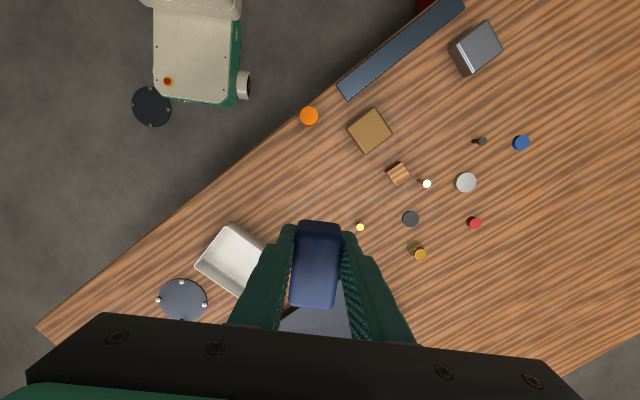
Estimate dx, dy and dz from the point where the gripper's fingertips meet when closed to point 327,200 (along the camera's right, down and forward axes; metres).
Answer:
(0.024, -0.032, 0.525)

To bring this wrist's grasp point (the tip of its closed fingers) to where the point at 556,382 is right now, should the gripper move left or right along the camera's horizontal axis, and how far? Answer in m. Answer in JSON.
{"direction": "right", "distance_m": 0.065}

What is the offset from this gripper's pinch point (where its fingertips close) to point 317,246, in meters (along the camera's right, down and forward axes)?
(0.000, -0.001, -0.031)

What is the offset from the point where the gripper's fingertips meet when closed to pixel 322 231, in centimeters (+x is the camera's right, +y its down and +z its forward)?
(0.4, -1.1, -2.7)

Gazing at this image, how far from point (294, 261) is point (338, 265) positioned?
0.03 metres

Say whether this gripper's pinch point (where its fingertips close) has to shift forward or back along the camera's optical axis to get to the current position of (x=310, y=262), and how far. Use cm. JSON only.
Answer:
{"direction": "back", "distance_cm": 2.8}

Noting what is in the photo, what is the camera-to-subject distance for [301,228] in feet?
0.59

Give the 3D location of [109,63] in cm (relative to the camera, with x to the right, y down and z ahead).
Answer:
(-115.1, -74.6, 138.6)

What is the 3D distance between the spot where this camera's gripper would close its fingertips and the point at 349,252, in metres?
0.05

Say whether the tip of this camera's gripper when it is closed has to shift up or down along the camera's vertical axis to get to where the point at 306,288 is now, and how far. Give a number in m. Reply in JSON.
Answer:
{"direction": "down", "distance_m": 0.030}

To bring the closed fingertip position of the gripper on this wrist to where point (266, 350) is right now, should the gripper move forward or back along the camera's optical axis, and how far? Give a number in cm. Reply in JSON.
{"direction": "back", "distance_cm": 14.1}

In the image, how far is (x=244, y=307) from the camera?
0.313ft

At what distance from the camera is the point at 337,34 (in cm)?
137.1

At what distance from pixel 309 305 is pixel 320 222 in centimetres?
6.2

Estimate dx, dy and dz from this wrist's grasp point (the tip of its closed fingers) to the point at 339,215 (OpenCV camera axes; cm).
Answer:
(5.9, 1.2, 53.6)

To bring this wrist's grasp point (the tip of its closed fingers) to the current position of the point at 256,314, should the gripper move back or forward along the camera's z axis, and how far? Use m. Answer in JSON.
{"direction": "back", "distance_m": 0.113}

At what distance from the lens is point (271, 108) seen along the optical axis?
4.754 ft

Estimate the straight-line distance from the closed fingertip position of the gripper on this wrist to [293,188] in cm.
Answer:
52.6

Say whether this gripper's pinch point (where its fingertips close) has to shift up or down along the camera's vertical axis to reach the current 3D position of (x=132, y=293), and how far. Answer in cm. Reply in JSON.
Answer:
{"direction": "down", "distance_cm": 25.7}

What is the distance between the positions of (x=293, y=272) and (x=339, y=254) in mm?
35
